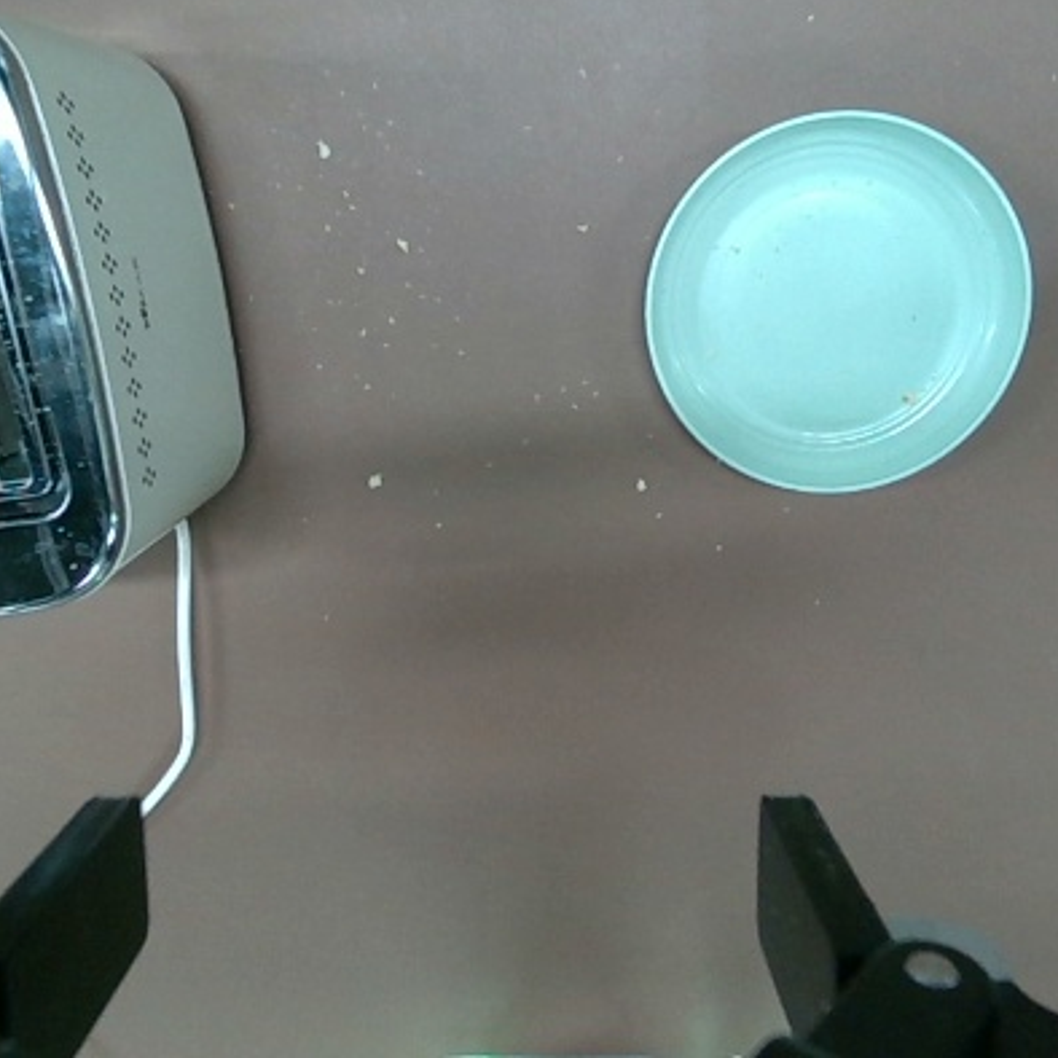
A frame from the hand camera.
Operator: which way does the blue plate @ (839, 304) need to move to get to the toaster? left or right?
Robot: Left
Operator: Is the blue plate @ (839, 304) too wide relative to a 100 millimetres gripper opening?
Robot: Yes
